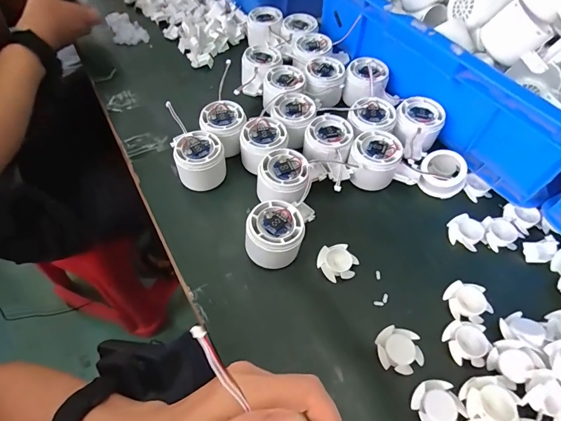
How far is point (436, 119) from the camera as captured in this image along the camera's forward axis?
45.1cm

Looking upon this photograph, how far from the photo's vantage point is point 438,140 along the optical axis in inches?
18.87

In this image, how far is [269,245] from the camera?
0.346 metres

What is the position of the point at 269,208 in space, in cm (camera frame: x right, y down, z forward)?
(-1.2, -0.3, 36.9)

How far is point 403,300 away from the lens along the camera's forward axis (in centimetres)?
37.5

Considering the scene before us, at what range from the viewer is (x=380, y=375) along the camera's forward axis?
334mm

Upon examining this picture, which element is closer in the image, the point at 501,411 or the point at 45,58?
the point at 501,411

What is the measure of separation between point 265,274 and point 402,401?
0.168m

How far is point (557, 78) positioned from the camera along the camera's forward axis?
43.4 cm

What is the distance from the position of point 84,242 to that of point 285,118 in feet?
1.480

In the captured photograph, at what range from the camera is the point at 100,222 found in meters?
0.614

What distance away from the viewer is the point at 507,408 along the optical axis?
300mm

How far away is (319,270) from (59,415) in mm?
257

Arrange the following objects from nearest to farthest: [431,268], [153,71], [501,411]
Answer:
1. [501,411]
2. [431,268]
3. [153,71]

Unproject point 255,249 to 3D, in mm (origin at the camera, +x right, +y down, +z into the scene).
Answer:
(-27, 40, 373)

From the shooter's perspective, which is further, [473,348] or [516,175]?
[516,175]

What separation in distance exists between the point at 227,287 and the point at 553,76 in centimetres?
44.5

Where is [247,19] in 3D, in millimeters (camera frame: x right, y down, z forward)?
(-55, -317, 591)

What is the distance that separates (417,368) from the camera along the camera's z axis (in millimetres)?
335

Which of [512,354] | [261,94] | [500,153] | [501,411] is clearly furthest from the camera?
[261,94]

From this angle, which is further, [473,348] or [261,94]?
[261,94]

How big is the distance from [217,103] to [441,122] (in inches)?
10.97

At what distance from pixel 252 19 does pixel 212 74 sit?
0.382 ft
